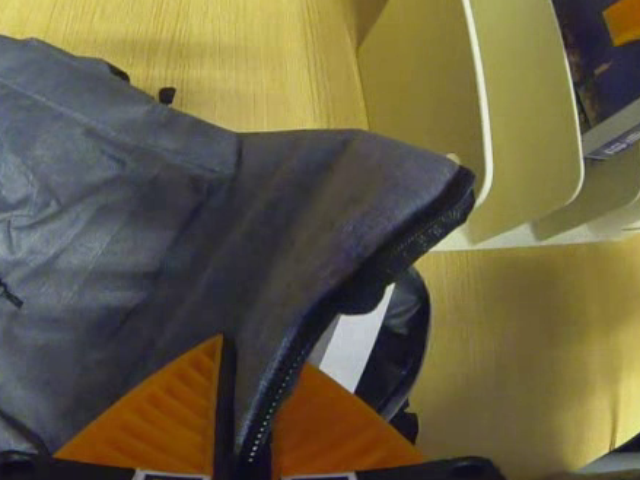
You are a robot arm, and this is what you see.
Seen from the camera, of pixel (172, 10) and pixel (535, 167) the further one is pixel (172, 10).
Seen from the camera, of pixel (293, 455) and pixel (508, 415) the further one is pixel (508, 415).
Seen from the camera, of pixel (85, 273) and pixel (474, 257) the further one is pixel (474, 257).
